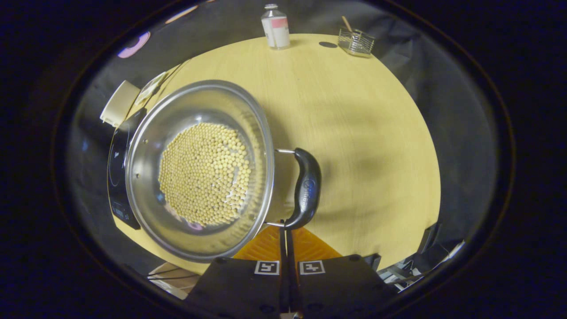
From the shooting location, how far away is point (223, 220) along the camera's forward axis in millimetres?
172

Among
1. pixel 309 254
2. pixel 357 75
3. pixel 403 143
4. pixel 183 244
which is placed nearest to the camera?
pixel 309 254

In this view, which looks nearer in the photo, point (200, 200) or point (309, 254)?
point (309, 254)

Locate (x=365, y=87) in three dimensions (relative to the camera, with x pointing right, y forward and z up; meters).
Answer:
(0.154, 0.200, 0.162)

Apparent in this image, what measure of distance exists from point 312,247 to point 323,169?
11.0 centimetres

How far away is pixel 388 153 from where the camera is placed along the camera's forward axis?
170 mm

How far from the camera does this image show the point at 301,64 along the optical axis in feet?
0.742

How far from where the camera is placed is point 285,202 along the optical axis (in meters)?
0.171

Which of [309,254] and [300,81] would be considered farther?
[300,81]

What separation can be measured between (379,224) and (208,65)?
0.551 meters

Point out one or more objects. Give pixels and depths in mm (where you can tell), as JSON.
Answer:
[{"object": "pot", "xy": [199, 168], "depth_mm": 193}, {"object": "table", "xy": [363, 133], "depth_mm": 180}, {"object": "bottle", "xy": [274, 26]}, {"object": "holder", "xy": [356, 41]}, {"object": "cooktop", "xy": [116, 177]}]

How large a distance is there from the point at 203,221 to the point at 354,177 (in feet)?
0.752

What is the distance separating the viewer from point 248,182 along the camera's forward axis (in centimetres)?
18.0

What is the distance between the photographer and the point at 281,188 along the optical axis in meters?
0.176

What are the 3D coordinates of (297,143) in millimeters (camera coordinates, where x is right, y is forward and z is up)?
(17, 185, 30)

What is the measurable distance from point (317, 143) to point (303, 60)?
0.232m

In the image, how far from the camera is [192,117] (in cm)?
19.6

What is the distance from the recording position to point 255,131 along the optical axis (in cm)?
15.7
